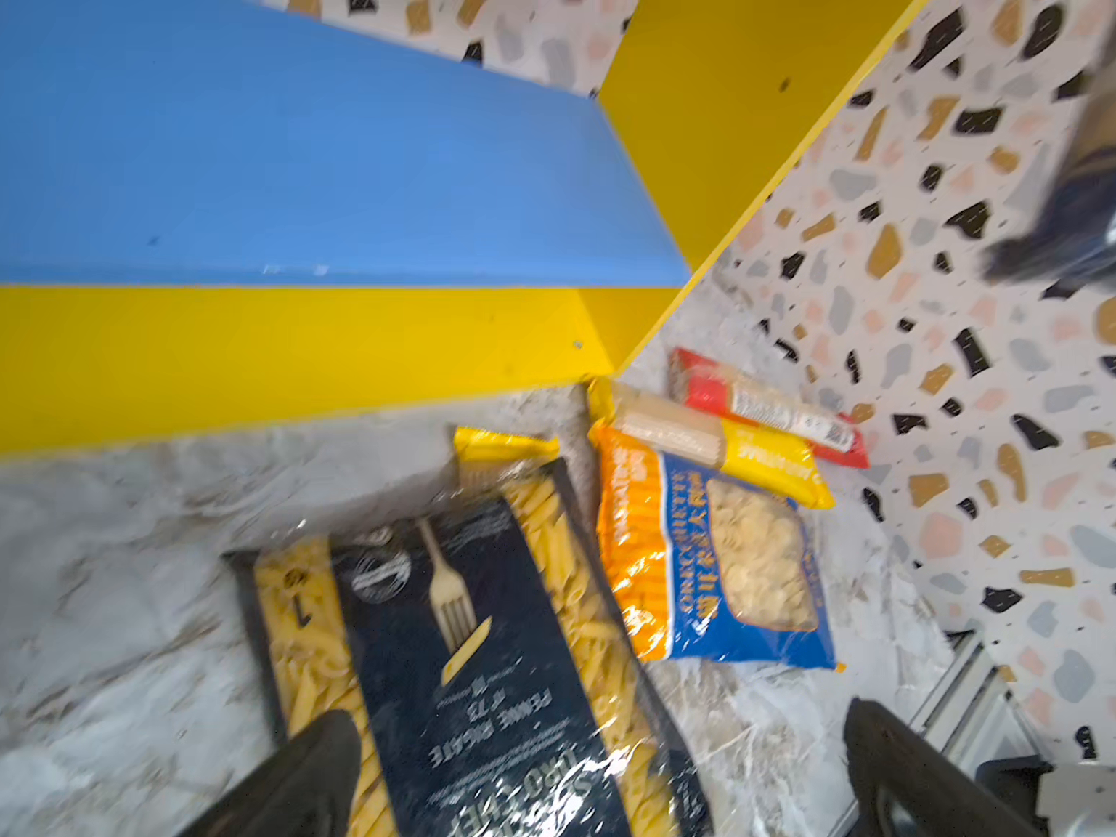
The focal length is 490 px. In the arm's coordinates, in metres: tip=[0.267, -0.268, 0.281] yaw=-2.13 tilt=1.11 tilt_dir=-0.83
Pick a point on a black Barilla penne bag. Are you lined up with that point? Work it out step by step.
Black Barilla penne bag: pixel (491, 681)
Going straight down, the gripper lands at: (406, 782)
Error right in the picture ≈ 0.034 m
Error up in the picture ≈ 0.044 m
Picture right, in the arm's axes = (cos(yaw), sin(yaw)) = (cos(-2.13), sin(-2.13)) = (-0.531, -0.848)
Picture up, in the arm's axes = (-sin(yaw), cos(yaw)) = (0.848, -0.531)
Move = error right * picture right + error up * picture up = 0.034 * (-0.531, -0.848) + 0.044 * (0.848, -0.531) = (0.019, -0.052) m
Target = tip + move = (0.267, -0.268) + (0.019, -0.052) = (0.286, -0.320) m
Length of the move = sqrt(0.019^2 + (-0.052)^2) = 0.055 m
Lined up (within 0.02 m)? 0.055 >= 0.02, so no
